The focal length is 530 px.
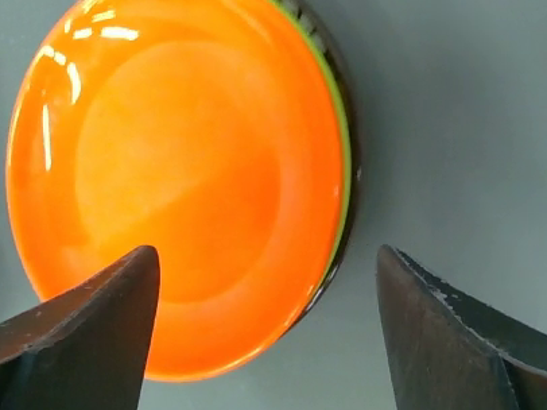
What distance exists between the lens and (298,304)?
17.7 centimetres

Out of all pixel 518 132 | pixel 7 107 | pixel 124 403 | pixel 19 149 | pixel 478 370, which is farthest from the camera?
pixel 7 107

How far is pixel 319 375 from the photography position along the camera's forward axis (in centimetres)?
20.4

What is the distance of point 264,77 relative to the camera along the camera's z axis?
0.183 metres

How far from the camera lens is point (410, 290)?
0.113 meters

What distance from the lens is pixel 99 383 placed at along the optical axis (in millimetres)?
99

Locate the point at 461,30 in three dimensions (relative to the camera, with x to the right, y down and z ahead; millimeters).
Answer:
(62, -58, 171)

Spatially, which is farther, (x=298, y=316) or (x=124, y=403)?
(x=298, y=316)

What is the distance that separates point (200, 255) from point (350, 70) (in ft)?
0.294

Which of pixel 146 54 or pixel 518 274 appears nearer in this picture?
pixel 518 274

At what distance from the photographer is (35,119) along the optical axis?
0.222 meters

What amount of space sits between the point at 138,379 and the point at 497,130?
131mm

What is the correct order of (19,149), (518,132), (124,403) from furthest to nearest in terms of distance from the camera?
(19,149), (518,132), (124,403)

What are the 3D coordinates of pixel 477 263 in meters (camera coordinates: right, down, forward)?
(0.068, 0.019, 0.176)

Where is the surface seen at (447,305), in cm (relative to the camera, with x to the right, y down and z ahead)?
(3.3, 1.9, 9.9)

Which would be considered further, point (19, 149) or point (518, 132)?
point (19, 149)

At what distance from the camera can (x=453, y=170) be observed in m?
0.176

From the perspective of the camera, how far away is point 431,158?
179 millimetres

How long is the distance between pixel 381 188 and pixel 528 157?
1.92 inches

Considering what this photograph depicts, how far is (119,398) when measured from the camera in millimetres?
112

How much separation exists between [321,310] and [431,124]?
0.262 ft

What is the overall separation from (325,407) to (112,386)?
11.8 centimetres

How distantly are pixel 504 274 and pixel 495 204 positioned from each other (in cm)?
2.3
